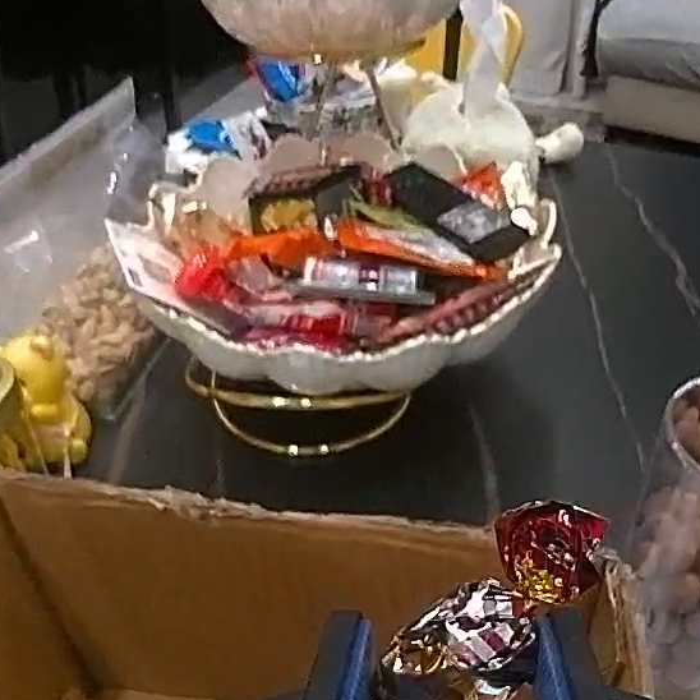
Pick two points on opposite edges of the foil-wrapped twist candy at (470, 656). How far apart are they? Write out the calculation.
Real size ≈ 1.9 cm
Opposite edges: (421, 613), (514, 694)
Size in pixels = √((514 − 421)² + (694 − 613)²) = 123 px
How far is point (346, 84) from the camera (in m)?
0.819
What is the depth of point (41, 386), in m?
0.437
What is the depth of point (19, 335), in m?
0.479
